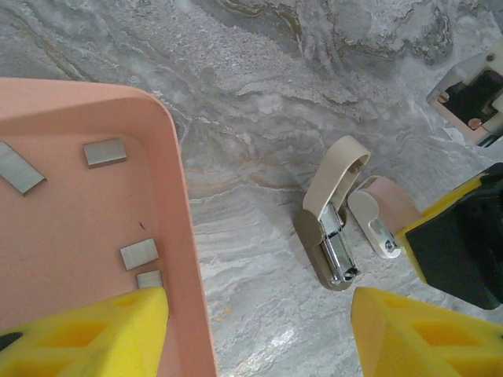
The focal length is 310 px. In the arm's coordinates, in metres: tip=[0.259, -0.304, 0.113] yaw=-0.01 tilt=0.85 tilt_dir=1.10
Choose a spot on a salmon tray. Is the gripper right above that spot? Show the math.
Salmon tray: at (182, 236)
Going straight down, the gripper lands at: (206, 297)
Offset right in the image: about -0.011 m
Offset up in the image: about 0.028 m
Image right, in the arm's axes = (cos(yaw), sin(yaw)) = (cos(-0.01), sin(-0.01)) = (1.000, -0.010)
Image up, in the arm's axes = (-sin(yaw), cos(yaw)) = (0.010, 1.000)
Move = offset right * image right + offset up * image up = -0.011 * (1.000, -0.010) + 0.028 * (0.010, 1.000) = (-0.011, 0.028) m
Target = tip + move = (0.259, -0.304) + (-0.011, 0.028) = (0.248, -0.276) m
Length of the move = sqrt((-0.011)^2 + 0.028^2) = 0.030 m
Lined up (within 0.02 m)? 0.030 >= 0.02, so no
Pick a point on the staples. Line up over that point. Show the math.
Staples: at (104, 151)
Going straight down, the gripper lands at: (206, 297)
Offset right in the image: about -0.051 m
Offset up in the image: about 0.075 m
Image right, in the arm's axes = (cos(yaw), sin(yaw)) = (cos(-0.01), sin(-0.01)) = (1.000, -0.010)
Image up, in the arm's axes = (-sin(yaw), cos(yaw)) = (0.010, 1.000)
Move = offset right * image right + offset up * image up = -0.051 * (1.000, -0.010) + 0.075 * (0.010, 1.000) = (-0.050, 0.076) m
Target = tip + move = (0.259, -0.304) + (-0.050, 0.076) = (0.209, -0.228) m
Length of the move = sqrt((-0.050)^2 + 0.076^2) = 0.091 m
Already lined up (within 0.02 m)? 0.091 >= 0.02, so no
